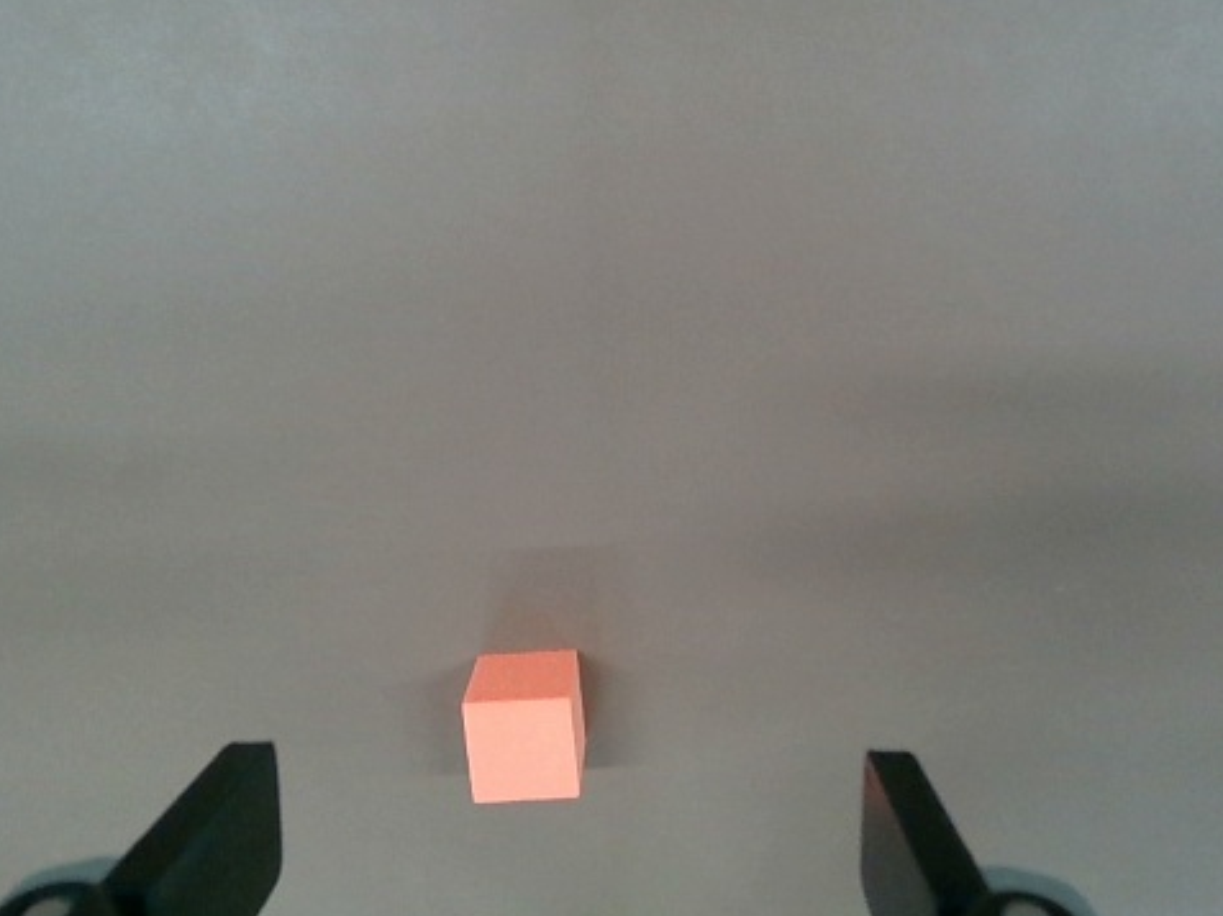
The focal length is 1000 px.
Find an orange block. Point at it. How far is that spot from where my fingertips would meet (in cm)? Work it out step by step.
Where the fingertips would meet: pixel (579, 768), depth ≈ 16.4 cm
Orange block: pixel (521, 704), depth ≈ 54.4 cm
Forward = object depth − fingertip depth = 54.4 − 16.4 = 38.0 cm
Right of the fingertips ≈ -5.7 cm
Down from the fingertips ≈ 10.3 cm
Total distance = √(forward² + right² + down²) = √(38.0² + (-5.7)² + 10.3²) = 39.8 cm
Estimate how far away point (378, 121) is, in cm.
52.6
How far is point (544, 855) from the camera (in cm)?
62.9
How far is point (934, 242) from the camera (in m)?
0.544
